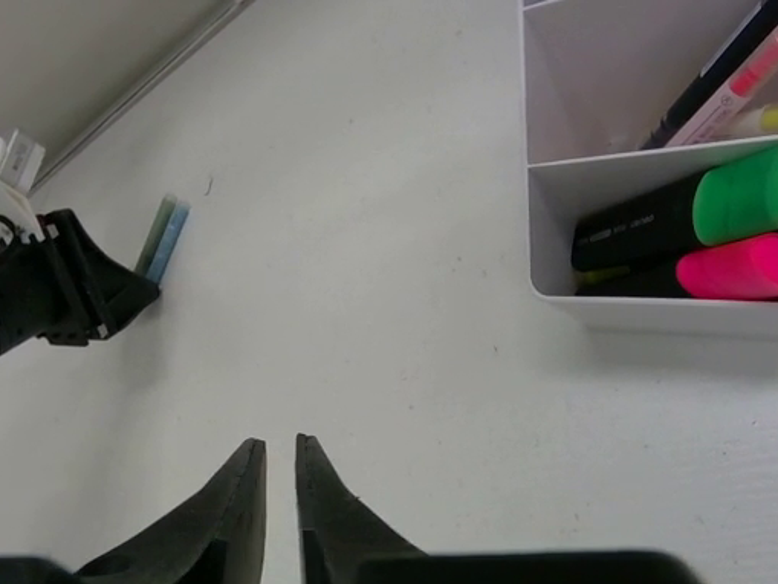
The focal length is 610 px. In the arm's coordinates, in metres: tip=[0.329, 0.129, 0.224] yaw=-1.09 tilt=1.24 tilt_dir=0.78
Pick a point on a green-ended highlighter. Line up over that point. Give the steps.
Green-ended highlighter: pixel (728, 199)
Where the gripper would land: (565, 484)
Gap right in the image ≈ 0.091 m
Gap up in the image ≈ 0.080 m
Image right, in the arm's axes = (cos(yaw), sin(yaw)) = (cos(-1.09), sin(-1.09)) = (0.462, -0.887)
Image up, in the arm's axes = (-sin(yaw), cos(yaw)) = (0.887, 0.462)
Move = gap right × image right + gap up × image up = 0.091 × (0.462, -0.887) + 0.080 × (0.887, 0.462) = (0.113, -0.044) m
New position = tip + move = (0.329, 0.129) + (0.113, -0.044) = (0.442, 0.085) m
Distance to move = √(0.113² + (-0.044)²) = 0.121 m
Lined up before moving (within 0.02 m)? 0.121 ≥ 0.02, so no
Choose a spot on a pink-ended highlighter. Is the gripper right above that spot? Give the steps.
Pink-ended highlighter: pixel (735, 268)
Where the gripper would land: (565, 484)
Gap right in the image ≈ 0.089 m
Gap up in the image ≈ 0.058 m
Image right, in the arm's axes = (cos(yaw), sin(yaw)) = (cos(-1.09), sin(-1.09)) = (0.462, -0.887)
Image up, in the arm's axes = (-sin(yaw), cos(yaw)) = (0.887, 0.462)
Move = gap right × image right + gap up × image up = 0.089 × (0.462, -0.887) + 0.058 × (0.887, 0.462) = (0.093, -0.052) m
New position = tip + move = (0.329, 0.129) + (0.093, -0.052) = (0.422, 0.077) m
Distance to move = √(0.093² + (-0.052)²) = 0.107 m
Lined up (within 0.02 m)? 0.107 ≥ 0.02, so no
